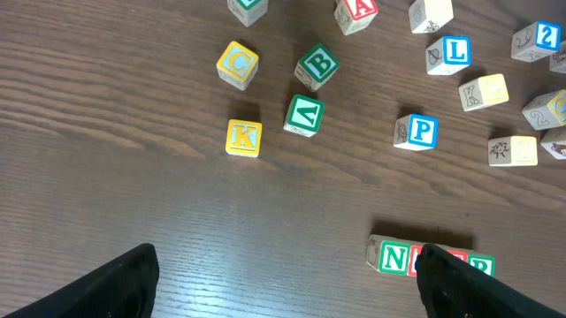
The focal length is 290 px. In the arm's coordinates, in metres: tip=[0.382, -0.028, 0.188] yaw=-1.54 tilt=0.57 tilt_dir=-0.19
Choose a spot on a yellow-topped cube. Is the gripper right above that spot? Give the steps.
Yellow-topped cube: at (244, 131)
Where the gripper would land: (256, 210)
Gap right in the image ~ -0.014 m
Gap up in the image ~ 0.073 m
Image right, in the arm's axes = (cos(yaw), sin(yaw)) = (cos(-1.54), sin(-1.54)) = (0.031, -1.000)
Image up, in the arm's axes = (-sin(yaw), cos(yaw)) = (1.000, 0.031)
Move = gap right * image right + gap up * image up = -0.014 * (0.031, -1.000) + 0.073 * (1.000, 0.031) = (0.073, 0.016) m
Goal = tip + move = (0.382, -0.028) + (0.073, 0.016) = (0.455, -0.012) m
Length of the move = sqrt(0.073**2 + 0.016**2) = 0.075 m
Lined up (within 0.02 m)? 0.075 >= 0.02, so no
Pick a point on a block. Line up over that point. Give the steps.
Block: at (535, 43)
Where the gripper would land: (256, 210)
Gap right in the image ~ 0.293 m
Gap up in the image ~ 0.179 m
Image right, in the arm's axes = (cos(yaw), sin(yaw)) = (cos(-1.54), sin(-1.54)) = (0.031, -1.000)
Image up, in the arm's axes = (-sin(yaw), cos(yaw)) = (1.000, 0.031)
Move = gap right * image right + gap up * image up = 0.293 * (0.031, -1.000) + 0.179 * (1.000, 0.031) = (0.188, -0.287) m
Goal = tip + move = (0.382, -0.028) + (0.188, -0.287) = (0.570, -0.315) m
Length of the move = sqrt(0.188**2 + (-0.287)**2) = 0.343 m
Lined up before the move (within 0.02 m)? 0.343 >= 0.02, so no
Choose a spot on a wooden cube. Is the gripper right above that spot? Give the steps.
Wooden cube: at (239, 62)
Where the gripper would land: (256, 210)
Gap right in the image ~ -0.020 m
Gap up in the image ~ 0.139 m
Image right, in the arm's axes = (cos(yaw), sin(yaw)) = (cos(-1.54), sin(-1.54)) = (0.031, -1.000)
Image up, in the arm's axes = (-sin(yaw), cos(yaw)) = (1.000, 0.031)
Move = gap right * image right + gap up * image up = -0.020 * (0.031, -1.000) + 0.139 * (1.000, 0.031) = (0.138, 0.024) m
Goal = tip + move = (0.382, -0.028) + (0.138, 0.024) = (0.520, -0.004) m
Length of the move = sqrt(0.138**2 + 0.024**2) = 0.140 m
Lined up (within 0.02 m)? 0.140 >= 0.02, so no
